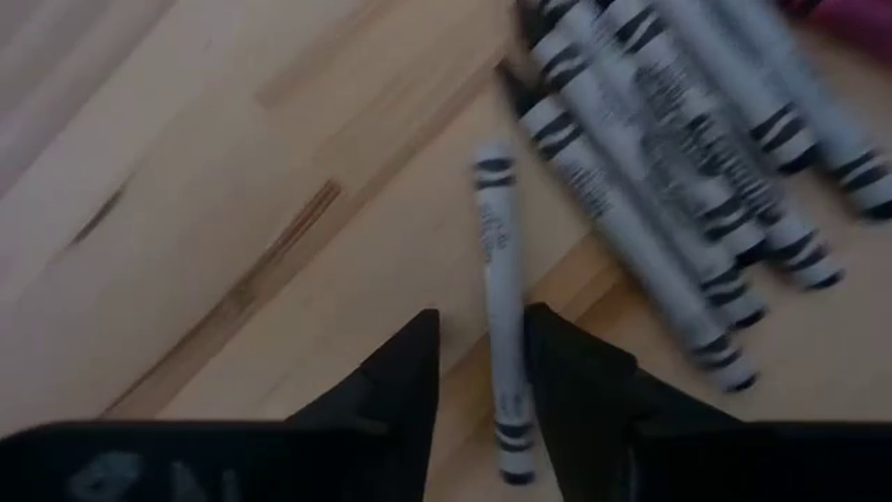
Query: Is the grey crayon at (567, 152) positioned to the left or right of the gripper in this frame?
Result: right
Query: I want to touch the grey-white crayon at (494, 162). How should I move, in my own frame? In millimeters, please.
Result: 0 mm right / 40 mm up / 11 mm forward
Query: What's the range from the camera to the grey crayon at (567, 152)? In millimeters, please.
Result: 102 mm
